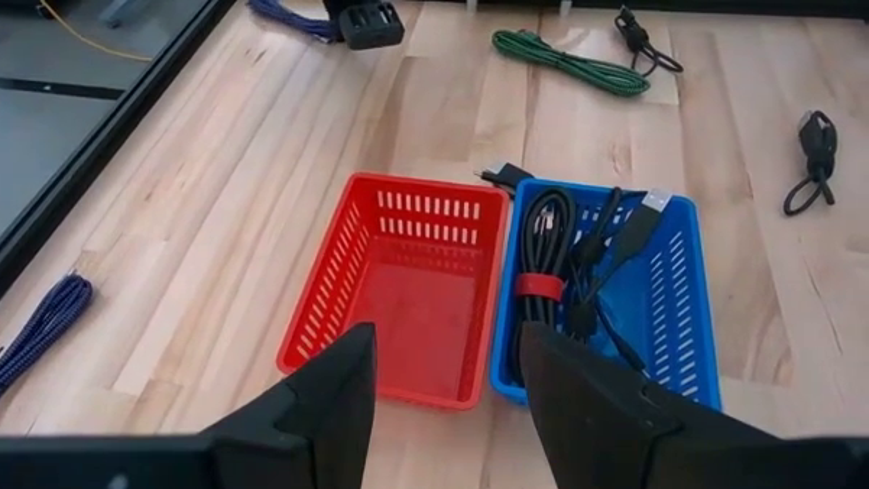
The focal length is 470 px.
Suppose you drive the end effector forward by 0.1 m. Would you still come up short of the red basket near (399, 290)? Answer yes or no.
Yes
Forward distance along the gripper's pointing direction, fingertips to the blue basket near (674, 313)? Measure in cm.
Approximately 16.4 cm.
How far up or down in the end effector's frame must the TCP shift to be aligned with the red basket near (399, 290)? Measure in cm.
Shift 8.0 cm down.
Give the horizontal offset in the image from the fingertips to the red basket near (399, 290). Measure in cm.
My estimate is 1.8 cm left.
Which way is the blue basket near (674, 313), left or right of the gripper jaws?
Right, I think.
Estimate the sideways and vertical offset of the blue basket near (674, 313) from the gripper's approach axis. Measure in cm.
Go 15.2 cm right and 7.1 cm down.
